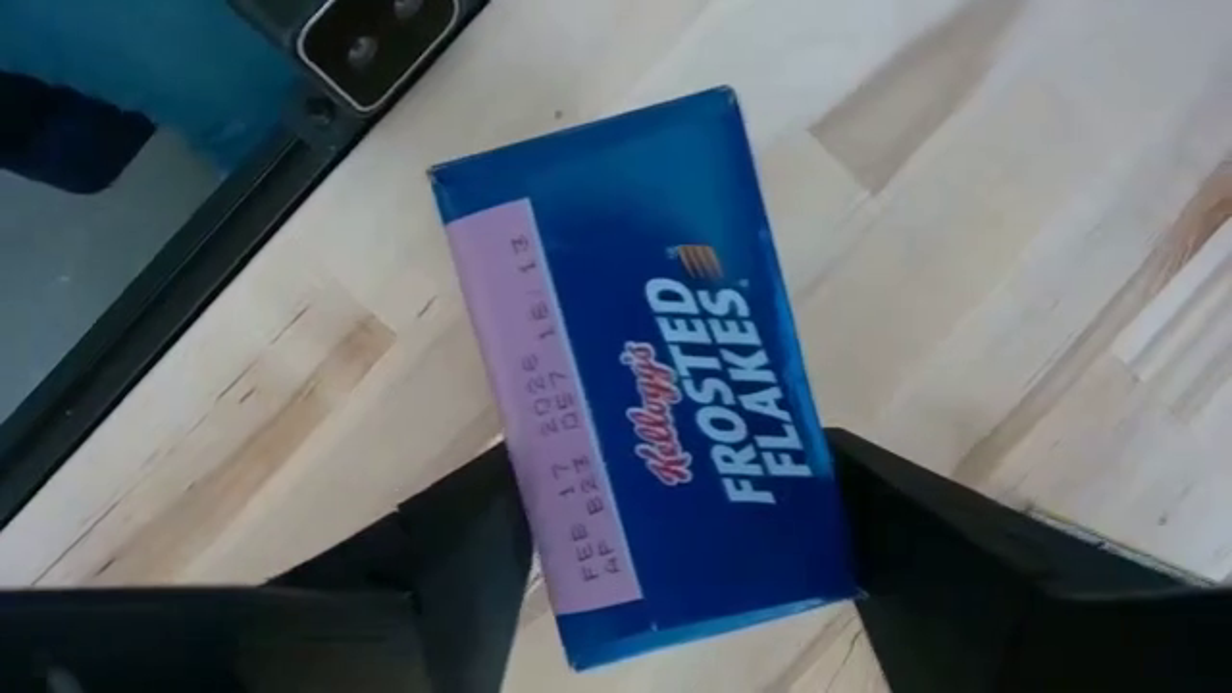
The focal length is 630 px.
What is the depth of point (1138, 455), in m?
0.214
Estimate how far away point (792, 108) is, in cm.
20.3
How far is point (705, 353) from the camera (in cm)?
8.1
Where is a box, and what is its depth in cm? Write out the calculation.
Location: (605, 214)
Endpoints: (581, 128), (721, 633)
Size in pixels = √((721 − 581)² + (633 − 128)²) = 524 px
Real size ≈ 6.9 cm
Depth = focal length × real size ÷ size in pixels = 630 × 6.9 ÷ 524 = 8.3 cm
